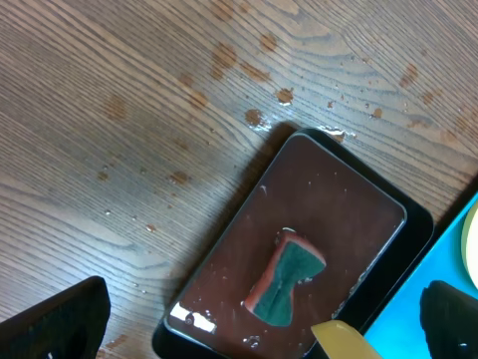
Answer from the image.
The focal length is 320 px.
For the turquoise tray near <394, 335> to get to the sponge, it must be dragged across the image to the left.
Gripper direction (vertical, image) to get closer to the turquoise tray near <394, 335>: down.
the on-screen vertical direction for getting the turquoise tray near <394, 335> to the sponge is up
